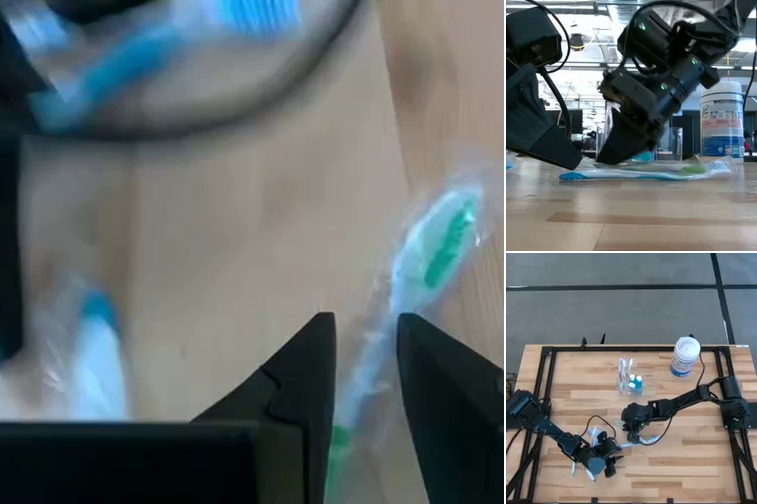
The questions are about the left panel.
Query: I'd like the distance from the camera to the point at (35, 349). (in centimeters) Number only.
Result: 15.4
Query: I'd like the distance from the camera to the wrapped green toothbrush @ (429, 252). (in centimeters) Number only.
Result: 11.4
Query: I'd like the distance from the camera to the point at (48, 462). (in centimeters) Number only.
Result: 3.9
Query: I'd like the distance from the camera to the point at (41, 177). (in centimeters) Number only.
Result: 18.0
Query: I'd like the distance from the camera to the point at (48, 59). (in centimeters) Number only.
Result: 19.7
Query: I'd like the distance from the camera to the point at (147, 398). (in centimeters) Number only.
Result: 13.2
